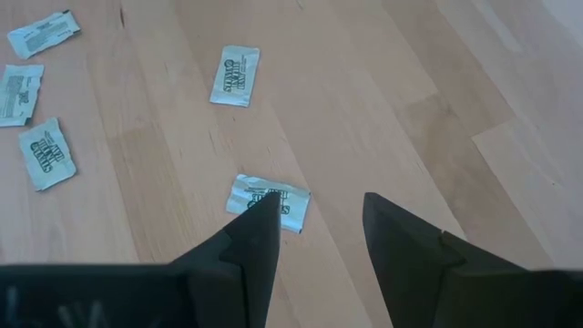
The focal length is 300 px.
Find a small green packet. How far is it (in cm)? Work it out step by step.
Location: (51, 168)
Endpoints: (25, 162), (67, 146)
Span in the image = √((67 − 25)² + (162 − 146)²) = 45 px
Physical span ≈ 3.5 cm
Distance = focal length × physical span ÷ span in the image = 300 × 3.5 ÷ 45 = 23.3 cm
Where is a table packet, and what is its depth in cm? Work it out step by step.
Location: (240, 58)
Endpoints: (217, 71), (254, 79)
Span in the image = √((254 − 217)² + (79 − 71)²) = 38 px
Physical span ≈ 3.5 cm
Distance = focal length × physical span ÷ span in the image = 300 × 3.5 ÷ 38 = 27.6 cm
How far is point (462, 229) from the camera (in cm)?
22.7
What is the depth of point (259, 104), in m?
0.260
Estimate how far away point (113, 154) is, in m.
0.246
